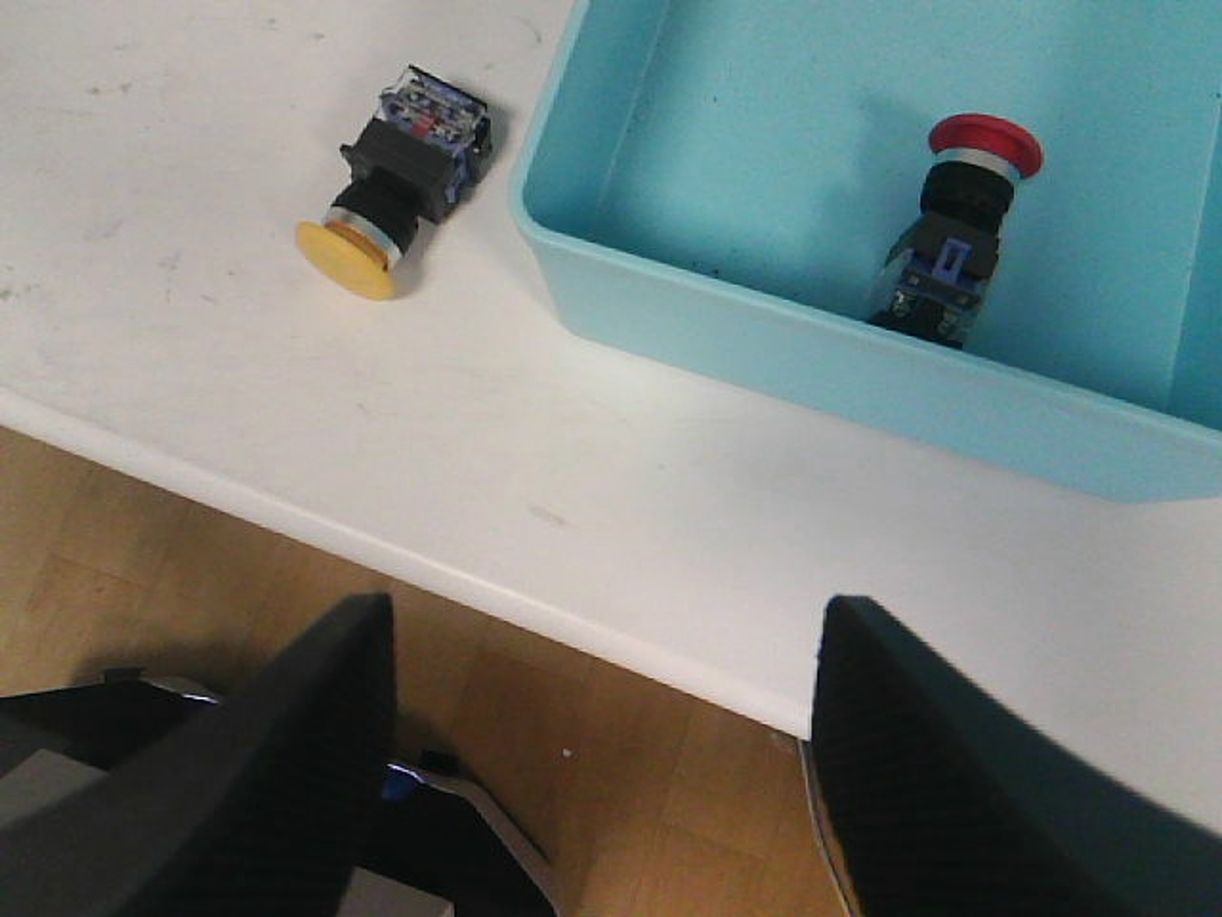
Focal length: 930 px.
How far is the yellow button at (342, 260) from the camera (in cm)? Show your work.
Actual size ≈ 3.6 cm
Edges: (297, 235), (393, 289)
Size in the image = √((393 - 297)² + (289 - 235)²) = 110 px
Depth = focal length × actual size / size in the image = 930 × 3.6 / 110 = 30.4 cm
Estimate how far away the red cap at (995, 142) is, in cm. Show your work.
Actual size ≈ 3.5 cm
Edges: (936, 126), (1041, 155)
Size in the image = √((1041 - 936)² + (155 - 126)²) = 109 px
Depth = focal length × actual size / size in the image = 930 × 3.5 / 109 = 29.9 cm
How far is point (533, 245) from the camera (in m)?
0.251
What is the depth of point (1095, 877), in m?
0.061
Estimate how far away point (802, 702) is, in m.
0.318
